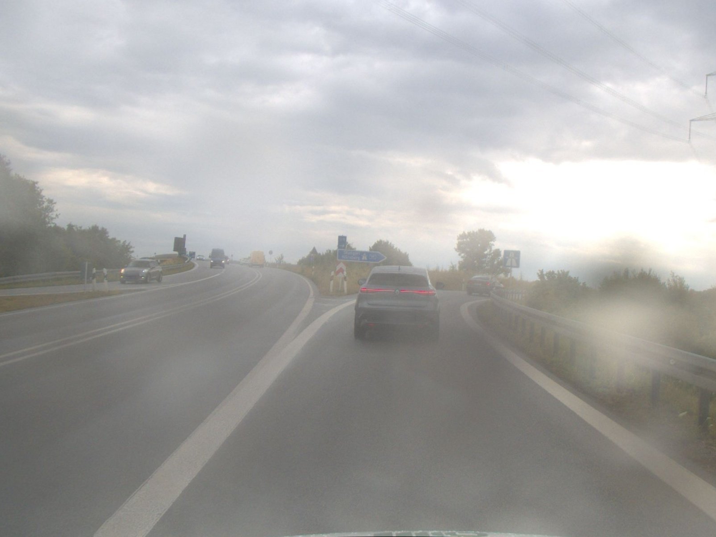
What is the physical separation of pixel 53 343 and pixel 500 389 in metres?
8.33

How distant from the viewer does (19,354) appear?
11.8 m

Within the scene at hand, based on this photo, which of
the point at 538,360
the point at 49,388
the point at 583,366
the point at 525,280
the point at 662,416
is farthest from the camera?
the point at 525,280

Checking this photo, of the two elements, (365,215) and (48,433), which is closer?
(48,433)

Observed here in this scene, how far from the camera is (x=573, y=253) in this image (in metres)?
35.2

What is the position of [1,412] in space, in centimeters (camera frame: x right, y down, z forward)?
(-351, 135, 730)

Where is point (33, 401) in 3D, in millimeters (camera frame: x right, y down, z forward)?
(-3409, 1336, 7794)

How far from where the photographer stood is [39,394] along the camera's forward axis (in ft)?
27.6

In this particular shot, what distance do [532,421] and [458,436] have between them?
1075mm

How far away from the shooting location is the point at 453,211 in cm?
3643

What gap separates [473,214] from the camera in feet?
119

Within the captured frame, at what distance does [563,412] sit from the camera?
25.2 ft

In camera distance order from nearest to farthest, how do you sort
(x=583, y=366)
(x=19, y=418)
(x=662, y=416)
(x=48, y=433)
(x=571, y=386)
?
(x=48, y=433)
(x=19, y=418)
(x=662, y=416)
(x=571, y=386)
(x=583, y=366)

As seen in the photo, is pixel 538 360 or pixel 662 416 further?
pixel 538 360

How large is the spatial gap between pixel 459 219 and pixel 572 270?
240 inches

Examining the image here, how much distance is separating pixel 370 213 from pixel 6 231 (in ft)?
103

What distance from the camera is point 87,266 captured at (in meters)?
30.4

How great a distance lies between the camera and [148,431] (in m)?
6.61

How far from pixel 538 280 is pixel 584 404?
30.9 m

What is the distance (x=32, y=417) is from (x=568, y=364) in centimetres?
823

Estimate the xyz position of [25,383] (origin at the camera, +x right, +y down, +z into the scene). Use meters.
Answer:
(-4.05, 1.33, 9.02)

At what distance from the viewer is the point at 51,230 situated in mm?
59175

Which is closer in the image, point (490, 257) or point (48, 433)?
point (48, 433)
